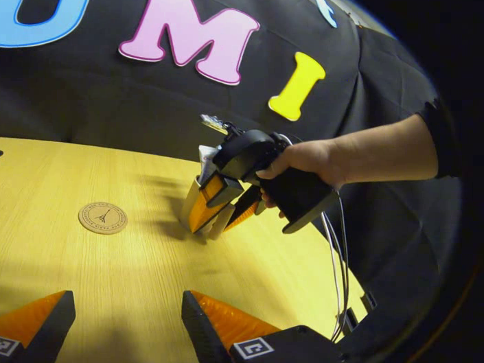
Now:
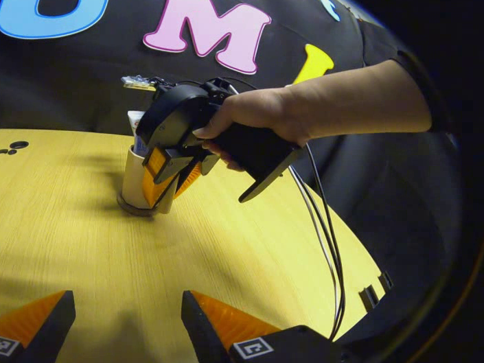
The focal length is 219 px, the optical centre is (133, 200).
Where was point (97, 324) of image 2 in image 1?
hidden
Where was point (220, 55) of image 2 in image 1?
[201, 64]
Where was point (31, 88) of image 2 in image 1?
[9, 97]
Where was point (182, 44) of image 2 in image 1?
[160, 52]
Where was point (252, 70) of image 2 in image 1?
[235, 80]
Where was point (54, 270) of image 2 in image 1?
[6, 282]
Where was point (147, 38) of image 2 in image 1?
[124, 47]
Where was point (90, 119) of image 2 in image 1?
[67, 130]
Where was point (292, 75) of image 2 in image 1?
[279, 86]
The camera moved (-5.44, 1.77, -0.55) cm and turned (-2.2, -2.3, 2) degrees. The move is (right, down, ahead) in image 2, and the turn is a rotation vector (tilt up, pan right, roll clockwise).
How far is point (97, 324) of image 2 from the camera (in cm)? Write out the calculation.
Same point in image 1: hidden, so can't triangulate
Depth by eye: about 20.5 cm
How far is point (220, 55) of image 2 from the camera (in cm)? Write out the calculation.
Same point in image 1: (201, 64)
Lens distortion: too large to triangulate
Depth by eye: about 43.5 cm
